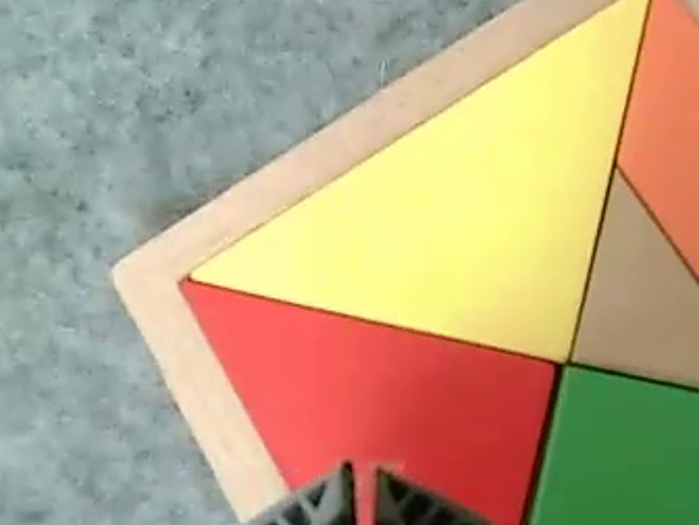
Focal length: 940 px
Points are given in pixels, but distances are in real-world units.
Q1. How far off is the spot at [483, 365] from the spot at [132, 463]? Reply in plain English.
A1. Going straight from the spot at [132, 463] to the spot at [483, 365] covers 7.0 cm.

Q2. Is the spot at [483, 365] or is the spot at [13, 367] the farther one from the camera? Reply in plain English.
A2. Comparing how far the spot at [483, 365] and the spot at [13, 367] are from the camera, the farther is the spot at [13, 367].

Q3. What's the camera depth reading for the spot at [225, 307]? Reply in plain English.
A3. The camera is separated from the spot at [225, 307] by 17.4 cm.

Q4. Need the farther of the spot at [40, 11] and the spot at [132, 463] from the camera. Reply in plain English.
A4. Of the spot at [40, 11] and the spot at [132, 463], the more remote from the camera is the spot at [40, 11].

Q5. depth of the spot at [34, 438]
Reply in plain English.
A5. The camera depth at the spot at [34, 438] is 18.5 cm.

Q6. Tell me how far into the scene the spot at [23, 228] sits, measured from the camera. Reply in plain English.
A6. The spot at [23, 228] sits 19.7 cm from the camera.

